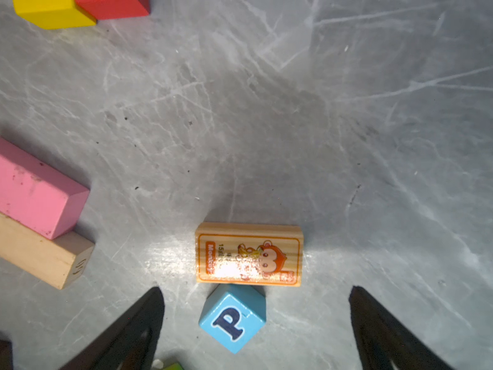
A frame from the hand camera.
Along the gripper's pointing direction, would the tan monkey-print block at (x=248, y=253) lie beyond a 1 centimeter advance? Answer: yep
